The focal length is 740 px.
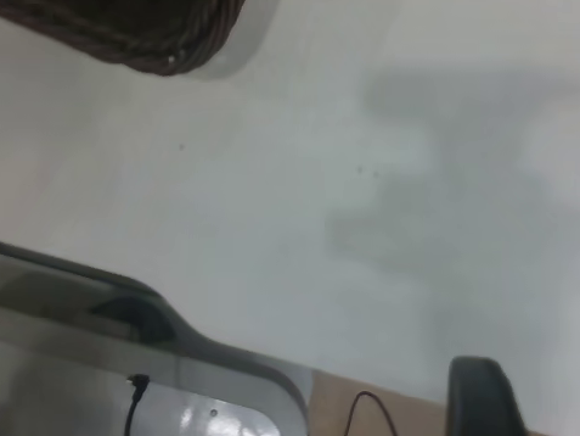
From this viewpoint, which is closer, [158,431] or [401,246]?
[401,246]

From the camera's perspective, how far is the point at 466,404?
0.105m

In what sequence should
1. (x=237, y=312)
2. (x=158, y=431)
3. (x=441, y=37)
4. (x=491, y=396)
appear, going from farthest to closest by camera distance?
1. (x=158, y=431)
2. (x=237, y=312)
3. (x=441, y=37)
4. (x=491, y=396)

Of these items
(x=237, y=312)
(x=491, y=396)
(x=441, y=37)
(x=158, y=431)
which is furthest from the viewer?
(x=158, y=431)

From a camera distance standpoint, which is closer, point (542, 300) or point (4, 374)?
point (542, 300)

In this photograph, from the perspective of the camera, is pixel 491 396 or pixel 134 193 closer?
pixel 491 396

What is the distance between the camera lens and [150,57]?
1.105 feet

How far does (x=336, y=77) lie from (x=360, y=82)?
14 millimetres

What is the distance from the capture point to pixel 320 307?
1.484ft

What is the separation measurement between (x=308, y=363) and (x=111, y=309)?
0.530m

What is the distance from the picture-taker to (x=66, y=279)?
1.012 metres

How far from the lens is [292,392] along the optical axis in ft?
2.596

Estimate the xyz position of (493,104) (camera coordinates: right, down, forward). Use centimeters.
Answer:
(11.7, -6.6, 42.6)

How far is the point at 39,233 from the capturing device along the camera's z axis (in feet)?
1.501

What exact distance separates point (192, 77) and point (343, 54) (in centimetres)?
8.9

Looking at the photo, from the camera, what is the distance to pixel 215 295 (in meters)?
0.456

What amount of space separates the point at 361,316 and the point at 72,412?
466 millimetres

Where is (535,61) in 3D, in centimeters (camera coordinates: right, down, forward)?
(14.0, -8.9, 42.1)

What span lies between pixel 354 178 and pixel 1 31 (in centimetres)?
22.1

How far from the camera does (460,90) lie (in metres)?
0.426

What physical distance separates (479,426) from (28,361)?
772mm

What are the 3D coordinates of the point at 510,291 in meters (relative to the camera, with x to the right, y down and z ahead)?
(0.133, 0.044, 0.442)

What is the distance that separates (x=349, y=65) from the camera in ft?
1.405
